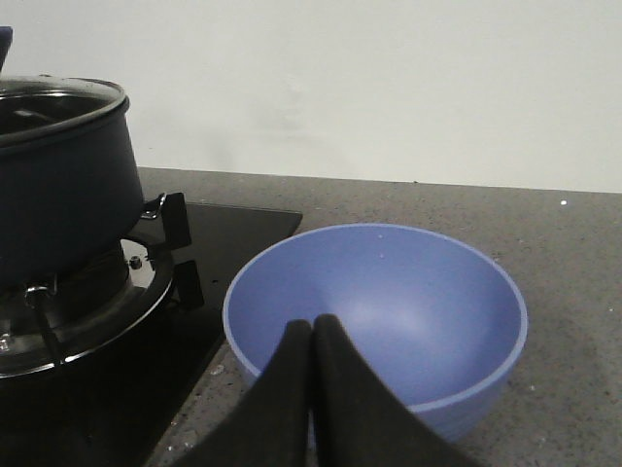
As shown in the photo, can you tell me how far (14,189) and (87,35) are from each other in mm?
387

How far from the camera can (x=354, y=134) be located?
53.2cm

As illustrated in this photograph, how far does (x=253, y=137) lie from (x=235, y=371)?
1.088ft

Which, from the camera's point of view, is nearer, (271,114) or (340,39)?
(340,39)

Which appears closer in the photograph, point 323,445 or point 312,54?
point 323,445

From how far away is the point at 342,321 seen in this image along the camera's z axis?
0.31 m

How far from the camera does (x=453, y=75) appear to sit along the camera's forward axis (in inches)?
18.77

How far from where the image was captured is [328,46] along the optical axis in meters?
0.50

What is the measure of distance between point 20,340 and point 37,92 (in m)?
0.17

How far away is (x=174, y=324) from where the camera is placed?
336 mm

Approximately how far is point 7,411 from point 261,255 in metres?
0.17

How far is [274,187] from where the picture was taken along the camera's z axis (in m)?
0.55

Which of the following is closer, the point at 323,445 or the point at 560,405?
the point at 323,445

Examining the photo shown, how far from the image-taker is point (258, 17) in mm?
504

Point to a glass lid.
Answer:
[57, 103]

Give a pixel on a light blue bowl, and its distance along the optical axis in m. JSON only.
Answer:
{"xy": [378, 312], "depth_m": 0.312}

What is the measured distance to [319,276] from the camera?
30.4 centimetres

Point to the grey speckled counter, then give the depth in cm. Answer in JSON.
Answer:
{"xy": [573, 253], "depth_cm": 39.9}

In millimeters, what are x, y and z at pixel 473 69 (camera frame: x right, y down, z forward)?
(156, -151, 469)

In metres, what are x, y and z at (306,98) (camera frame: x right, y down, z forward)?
(-0.009, -0.138, 0.528)
